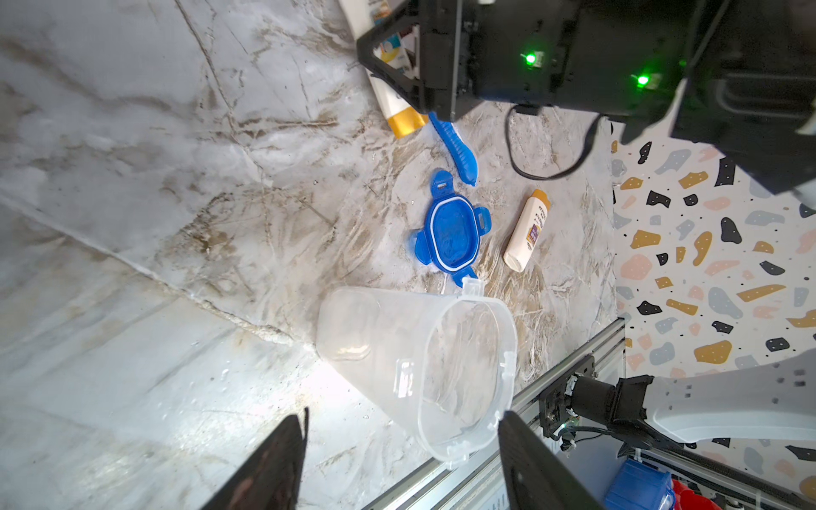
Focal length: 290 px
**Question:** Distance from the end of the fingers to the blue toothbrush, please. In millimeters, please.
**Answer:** about 290 mm

